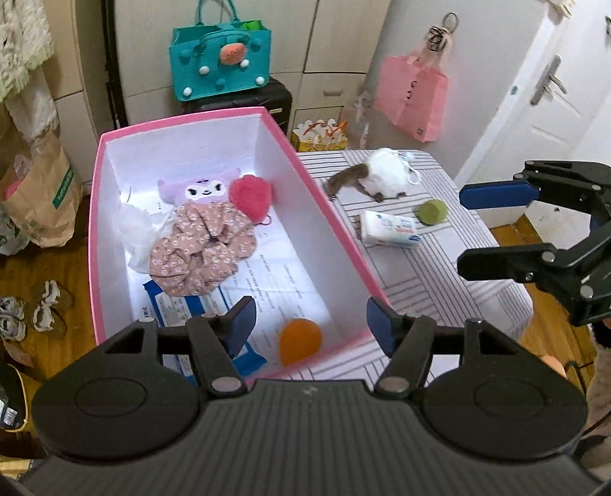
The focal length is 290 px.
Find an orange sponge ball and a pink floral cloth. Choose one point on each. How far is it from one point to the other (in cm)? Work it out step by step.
Orange sponge ball: pixel (302, 336), depth ≈ 25.4 cm
Pink floral cloth: pixel (191, 260), depth ≈ 25.2 cm
Gap in the image plane ≈ 12.5 cm
Depth gap = 25.4 - 25.2 = 0.2 cm
Distance = √(gap in the image plane² + depth gap²) = √(12.5² + 0.2²) = 12.5 cm
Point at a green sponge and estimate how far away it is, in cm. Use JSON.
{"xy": [431, 212], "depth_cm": 40.2}
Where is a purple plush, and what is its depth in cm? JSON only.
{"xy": [209, 188], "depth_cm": 32.1}
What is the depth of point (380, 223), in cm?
37.1
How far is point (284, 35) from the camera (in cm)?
85.2
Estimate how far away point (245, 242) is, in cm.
29.4
